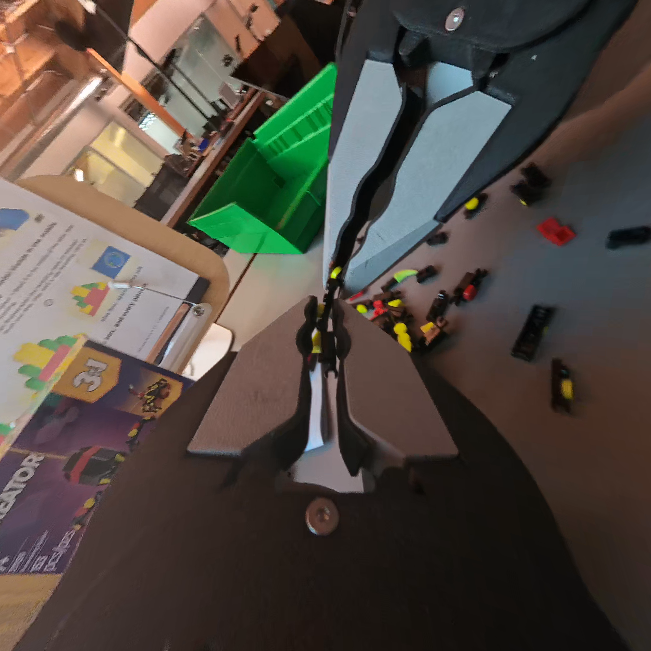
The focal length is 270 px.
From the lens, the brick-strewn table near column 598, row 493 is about 3.9 inches away.
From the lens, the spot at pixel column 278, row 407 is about 3.0 inches away.
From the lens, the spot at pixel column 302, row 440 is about 3.0 inches away.
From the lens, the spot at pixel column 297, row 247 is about 13.5 inches away.
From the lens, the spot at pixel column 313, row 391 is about 8.5 inches away.
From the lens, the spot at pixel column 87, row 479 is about 7.6 inches away.
